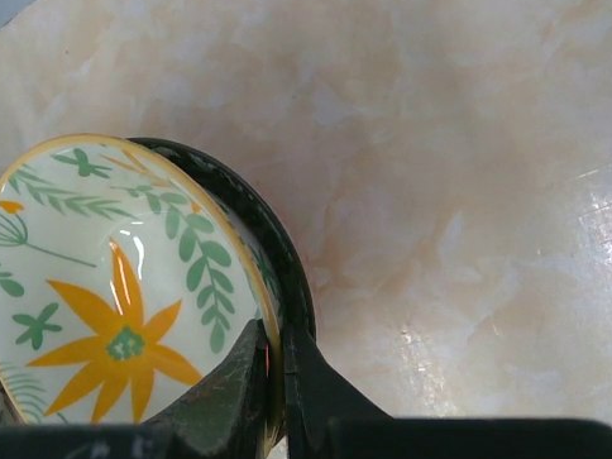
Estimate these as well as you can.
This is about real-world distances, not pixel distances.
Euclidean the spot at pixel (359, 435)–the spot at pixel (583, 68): 16.4 cm
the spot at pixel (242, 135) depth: 20.4 cm
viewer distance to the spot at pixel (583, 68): 16.0 cm
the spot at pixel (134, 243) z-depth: 18.2 cm
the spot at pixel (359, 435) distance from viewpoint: 3.6 cm
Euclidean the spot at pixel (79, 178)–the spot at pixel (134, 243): 3.4 cm
